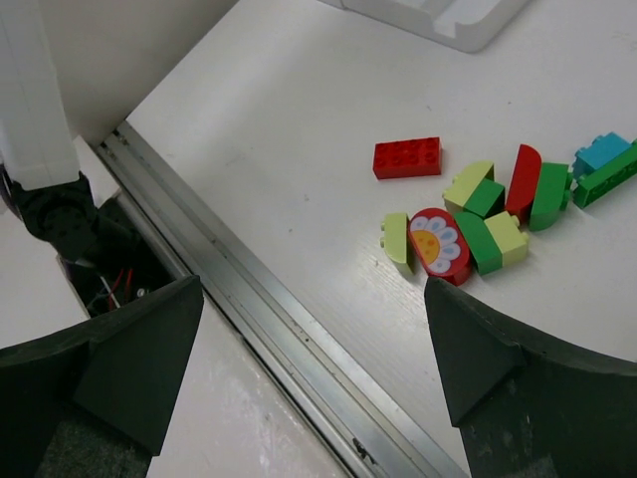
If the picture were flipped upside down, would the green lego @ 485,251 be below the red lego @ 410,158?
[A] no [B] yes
[A] no
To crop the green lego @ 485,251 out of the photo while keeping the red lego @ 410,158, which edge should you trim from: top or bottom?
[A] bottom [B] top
[A] bottom
